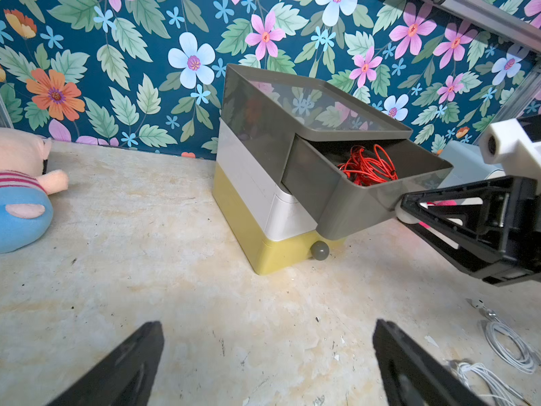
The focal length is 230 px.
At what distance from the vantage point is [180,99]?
1.586ft

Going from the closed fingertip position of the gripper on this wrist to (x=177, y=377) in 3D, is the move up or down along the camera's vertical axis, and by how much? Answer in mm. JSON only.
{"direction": "down", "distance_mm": 113}

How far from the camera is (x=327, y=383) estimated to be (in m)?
0.26

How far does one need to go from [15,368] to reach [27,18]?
1.593 feet

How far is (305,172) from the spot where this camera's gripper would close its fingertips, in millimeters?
150

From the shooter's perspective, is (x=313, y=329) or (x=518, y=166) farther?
(x=313, y=329)

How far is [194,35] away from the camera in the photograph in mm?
426

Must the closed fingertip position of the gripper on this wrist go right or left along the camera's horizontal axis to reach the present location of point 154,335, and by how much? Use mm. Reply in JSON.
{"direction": "left", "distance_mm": 46}

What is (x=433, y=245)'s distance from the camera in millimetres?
201

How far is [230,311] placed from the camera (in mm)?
289

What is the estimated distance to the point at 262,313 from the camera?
29.7cm

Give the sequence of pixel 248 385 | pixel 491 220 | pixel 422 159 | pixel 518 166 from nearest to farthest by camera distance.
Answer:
pixel 491 220 → pixel 518 166 → pixel 248 385 → pixel 422 159

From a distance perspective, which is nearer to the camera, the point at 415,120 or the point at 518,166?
the point at 518,166

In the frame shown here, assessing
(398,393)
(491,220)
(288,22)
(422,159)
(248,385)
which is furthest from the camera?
(288,22)

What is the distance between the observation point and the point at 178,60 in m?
0.44

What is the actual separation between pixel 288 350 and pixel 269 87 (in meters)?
0.32

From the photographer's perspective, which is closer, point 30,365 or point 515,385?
point 30,365

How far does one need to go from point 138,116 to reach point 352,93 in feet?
1.61

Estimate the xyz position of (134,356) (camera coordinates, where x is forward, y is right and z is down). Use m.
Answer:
(0.078, -0.047, 0.049)

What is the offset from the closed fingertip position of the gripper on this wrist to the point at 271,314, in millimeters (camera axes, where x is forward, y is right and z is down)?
(205, 0, 87)

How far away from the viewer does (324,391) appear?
0.25 m

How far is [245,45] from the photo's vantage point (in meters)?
0.45

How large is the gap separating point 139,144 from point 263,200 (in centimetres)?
39.2

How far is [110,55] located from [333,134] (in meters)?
0.45

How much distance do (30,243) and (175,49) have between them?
1.224ft

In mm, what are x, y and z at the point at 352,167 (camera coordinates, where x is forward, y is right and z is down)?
(278, 101, -41)

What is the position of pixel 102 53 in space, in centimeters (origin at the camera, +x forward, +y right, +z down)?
(41.7, -30.7, -25.6)
